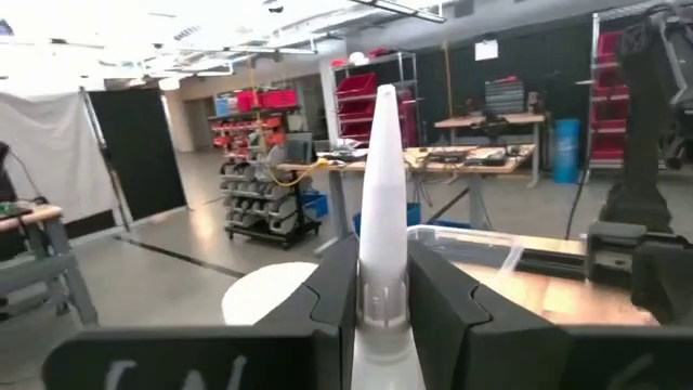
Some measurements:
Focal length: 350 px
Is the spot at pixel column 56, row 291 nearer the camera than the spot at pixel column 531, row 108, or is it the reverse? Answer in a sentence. Measured from the camera, the closer of the spot at pixel column 56, row 291 and the spot at pixel column 531, row 108 is the spot at pixel column 56, row 291.
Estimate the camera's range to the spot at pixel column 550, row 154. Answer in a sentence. The camera sees the spot at pixel column 550, row 154 at a depth of 13.6 ft.
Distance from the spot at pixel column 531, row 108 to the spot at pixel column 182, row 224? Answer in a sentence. The distance from the spot at pixel column 182, row 224 to the spot at pixel column 531, row 108 is 14.4 ft.
